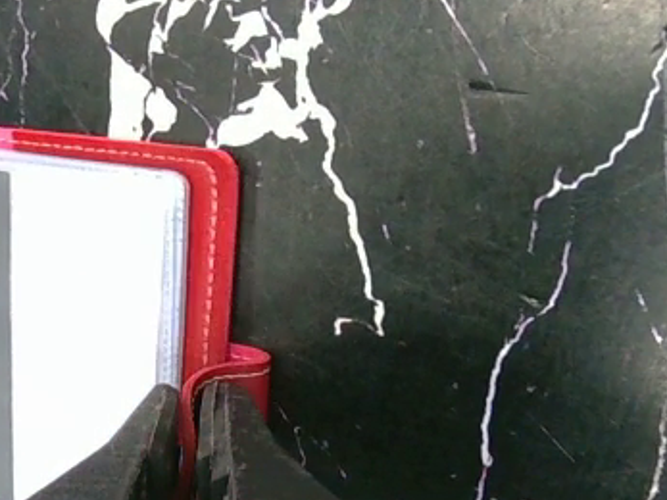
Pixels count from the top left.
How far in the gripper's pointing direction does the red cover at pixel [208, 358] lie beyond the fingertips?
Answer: 13 millimetres
